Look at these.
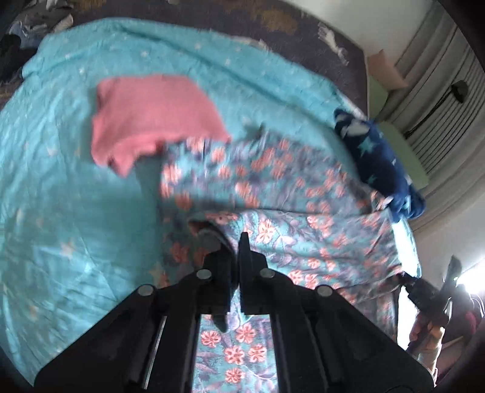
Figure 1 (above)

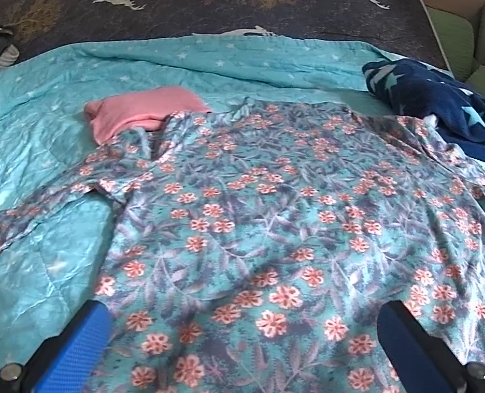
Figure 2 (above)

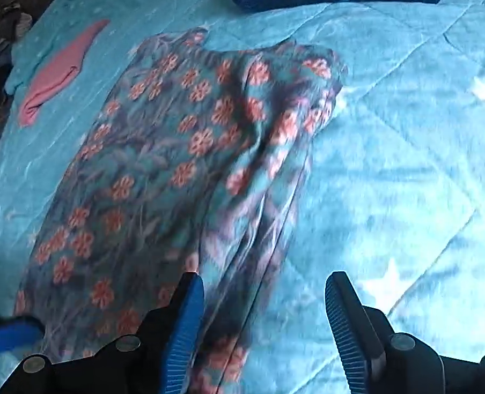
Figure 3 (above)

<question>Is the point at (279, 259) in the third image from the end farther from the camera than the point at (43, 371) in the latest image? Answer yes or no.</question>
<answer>Yes.</answer>
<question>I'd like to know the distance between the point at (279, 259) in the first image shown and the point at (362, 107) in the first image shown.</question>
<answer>Around 1112 mm.</answer>
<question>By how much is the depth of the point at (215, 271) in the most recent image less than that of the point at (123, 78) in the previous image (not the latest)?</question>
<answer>690 mm.</answer>
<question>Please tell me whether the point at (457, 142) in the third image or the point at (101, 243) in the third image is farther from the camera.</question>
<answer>The point at (101, 243) in the third image.</answer>
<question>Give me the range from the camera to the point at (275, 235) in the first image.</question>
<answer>Around 175 mm.</answer>
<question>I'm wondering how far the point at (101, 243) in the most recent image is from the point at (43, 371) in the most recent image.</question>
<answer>Around 140 mm.</answer>
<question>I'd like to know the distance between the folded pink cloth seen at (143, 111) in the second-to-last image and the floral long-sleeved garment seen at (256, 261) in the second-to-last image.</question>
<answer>Around 315 mm.</answer>
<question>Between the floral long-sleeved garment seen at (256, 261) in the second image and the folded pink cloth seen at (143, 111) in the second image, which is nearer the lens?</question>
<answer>The floral long-sleeved garment.</answer>
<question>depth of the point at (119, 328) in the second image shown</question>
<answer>Around 197 mm.</answer>
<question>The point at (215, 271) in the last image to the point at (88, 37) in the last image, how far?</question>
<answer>Around 589 mm.</answer>
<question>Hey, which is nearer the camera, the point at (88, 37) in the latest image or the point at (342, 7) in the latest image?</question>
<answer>The point at (342, 7) in the latest image.</answer>
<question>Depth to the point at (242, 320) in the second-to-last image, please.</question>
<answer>Around 202 mm.</answer>
